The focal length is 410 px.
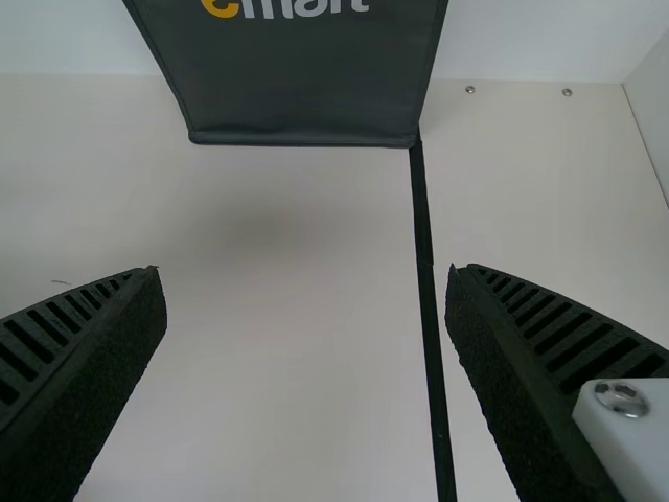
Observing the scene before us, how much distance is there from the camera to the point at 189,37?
391mm

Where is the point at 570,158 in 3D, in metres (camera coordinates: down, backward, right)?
(-0.121, -0.533, 0.308)

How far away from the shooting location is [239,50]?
40.4 cm

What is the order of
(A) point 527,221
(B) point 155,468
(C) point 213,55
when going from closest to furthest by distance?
1. (B) point 155,468
2. (C) point 213,55
3. (A) point 527,221

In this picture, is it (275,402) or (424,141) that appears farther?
(424,141)

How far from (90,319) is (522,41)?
61.1 centimetres

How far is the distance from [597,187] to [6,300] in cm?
70.7

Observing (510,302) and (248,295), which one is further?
(248,295)

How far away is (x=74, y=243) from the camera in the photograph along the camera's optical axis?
474 millimetres

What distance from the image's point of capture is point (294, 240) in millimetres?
478

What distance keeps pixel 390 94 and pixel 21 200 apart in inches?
18.22

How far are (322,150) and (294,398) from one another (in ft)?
1.005

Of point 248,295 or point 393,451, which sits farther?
point 248,295

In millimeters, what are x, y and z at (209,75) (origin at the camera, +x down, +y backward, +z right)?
(-187, -437, -135)

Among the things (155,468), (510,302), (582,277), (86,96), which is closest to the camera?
(510,302)

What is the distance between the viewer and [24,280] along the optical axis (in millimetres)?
453

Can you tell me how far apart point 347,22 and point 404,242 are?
0.773 feet

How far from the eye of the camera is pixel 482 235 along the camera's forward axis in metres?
0.484

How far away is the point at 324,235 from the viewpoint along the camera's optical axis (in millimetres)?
481

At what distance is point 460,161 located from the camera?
52.9 cm

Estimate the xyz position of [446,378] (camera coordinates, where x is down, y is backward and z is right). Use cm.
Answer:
(12.9, -41.4, 11.3)

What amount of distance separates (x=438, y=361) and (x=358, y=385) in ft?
0.284

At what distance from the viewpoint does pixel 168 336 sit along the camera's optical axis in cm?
42.8
